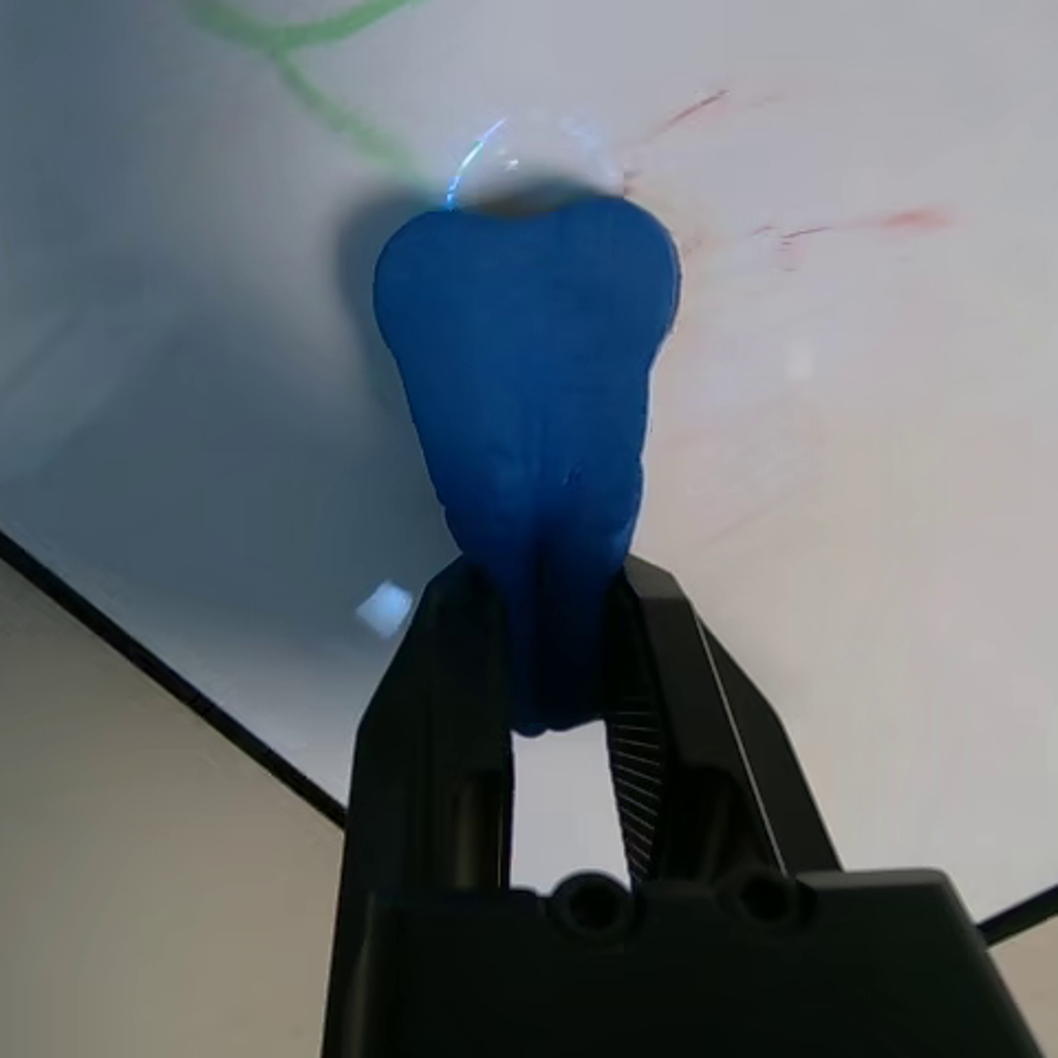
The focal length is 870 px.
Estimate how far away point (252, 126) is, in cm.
12.7
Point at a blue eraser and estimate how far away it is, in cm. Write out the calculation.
Location: (525, 325)
Edge pixels: (521, 218), (563, 728)
Span in the image = √((563 - 521)² + (728 - 218)²) = 512 px
Actual span ≈ 7.2 cm
Distance = focal length × actual span / span in the image = 870 × 7.2 / 512 = 12.2 cm
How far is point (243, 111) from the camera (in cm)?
12.6
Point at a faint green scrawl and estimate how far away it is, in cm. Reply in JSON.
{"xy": [276, 42], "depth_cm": 12.1}
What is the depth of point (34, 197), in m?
0.134
